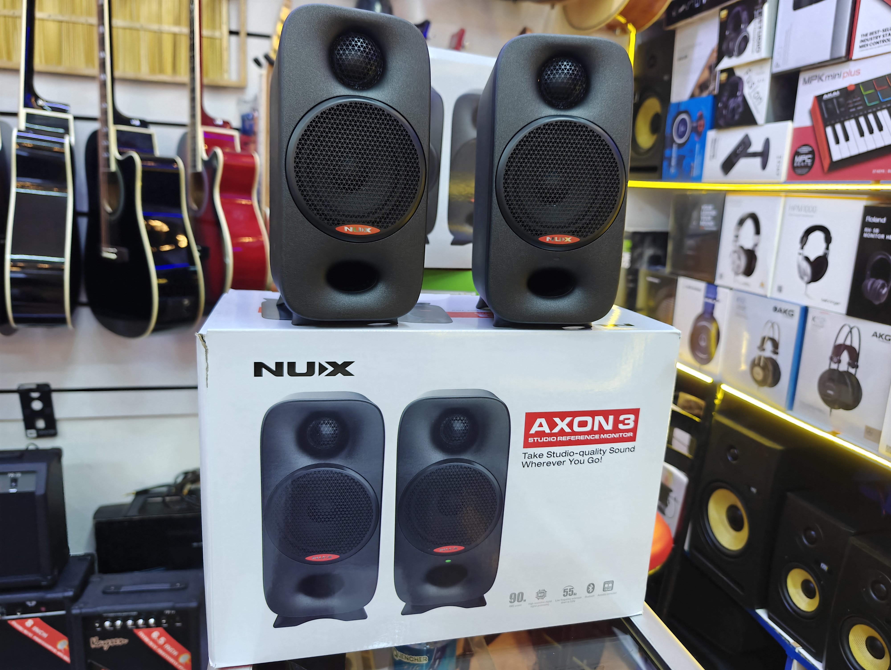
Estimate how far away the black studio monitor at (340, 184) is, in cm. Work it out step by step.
Edges: (354, 9), (342, 322)
Physical span: about 25.8 cm
Apparent span = sqrt((354 - 342)^2 + (322 - 9)^2) = 313 px
Focal length: about 620 px
Distance from the camera = focal length * physical span / apparent span = 620 * 25.8 / 313 = 51.1 cm
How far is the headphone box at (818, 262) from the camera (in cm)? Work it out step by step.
Edges: (827, 198), (806, 304)
Physical span: about 22.5 cm
Apparent span = sqrt((827 - 806)^2 + (304 - 198)^2) = 108 px
Distance from the camera = focal length * physical span / apparent span = 620 * 22.5 / 108 = 129.2 cm
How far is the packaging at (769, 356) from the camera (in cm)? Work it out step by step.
Edges: (773, 298), (758, 397)
Physical span: about 23.1 cm
Apparent span = sqrt((773 - 758)^2 + (397 - 298)^2) = 100 px
Distance from the camera = focal length * physical span / apparent span = 620 * 23.1 / 100 = 143.2 cm
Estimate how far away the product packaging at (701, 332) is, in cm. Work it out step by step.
Edges: (704, 282), (694, 366)
Physical span: about 22.5 cm
Apparent span = sqrt((704 - 694)^2 + (366 - 282)^2) = 85 px
Distance from the camera = focal length * physical span / apparent span = 620 * 22.5 / 85 = 164.1 cm
